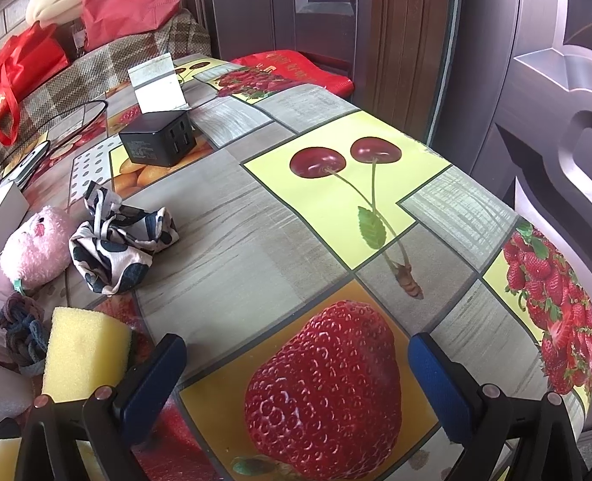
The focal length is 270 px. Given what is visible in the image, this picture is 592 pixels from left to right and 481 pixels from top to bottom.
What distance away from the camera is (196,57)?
0.44m

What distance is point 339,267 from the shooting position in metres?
0.13

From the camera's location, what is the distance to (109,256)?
0.354 ft

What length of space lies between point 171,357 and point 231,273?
0.179ft

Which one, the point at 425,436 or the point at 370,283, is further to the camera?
the point at 370,283

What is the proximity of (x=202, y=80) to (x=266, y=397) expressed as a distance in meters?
0.41

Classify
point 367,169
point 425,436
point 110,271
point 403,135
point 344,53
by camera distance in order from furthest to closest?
point 344,53 → point 403,135 → point 367,169 → point 110,271 → point 425,436

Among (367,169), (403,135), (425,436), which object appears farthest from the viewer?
(403,135)

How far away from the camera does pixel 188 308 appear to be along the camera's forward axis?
120mm

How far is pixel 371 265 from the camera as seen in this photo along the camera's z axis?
12.9cm

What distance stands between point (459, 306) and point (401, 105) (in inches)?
11.68

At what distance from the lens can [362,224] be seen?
0.474ft

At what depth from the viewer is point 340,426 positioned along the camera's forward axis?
0.281 feet

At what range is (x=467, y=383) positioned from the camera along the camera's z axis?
63 mm

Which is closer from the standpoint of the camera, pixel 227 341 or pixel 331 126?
pixel 227 341

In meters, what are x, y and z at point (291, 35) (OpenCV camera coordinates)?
(-0.014, -0.561, 0.562)

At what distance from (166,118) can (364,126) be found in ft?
0.55

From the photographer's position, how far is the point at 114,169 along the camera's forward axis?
0.697 feet

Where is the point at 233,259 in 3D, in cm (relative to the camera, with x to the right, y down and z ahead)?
(-3.3, 1.0, 13.6)

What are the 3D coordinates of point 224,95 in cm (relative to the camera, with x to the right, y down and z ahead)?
(-8.5, -17.7, 27.9)

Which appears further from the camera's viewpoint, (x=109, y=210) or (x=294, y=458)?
(x=109, y=210)

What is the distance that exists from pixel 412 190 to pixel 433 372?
0.12 metres

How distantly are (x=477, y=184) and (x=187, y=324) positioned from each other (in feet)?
0.67
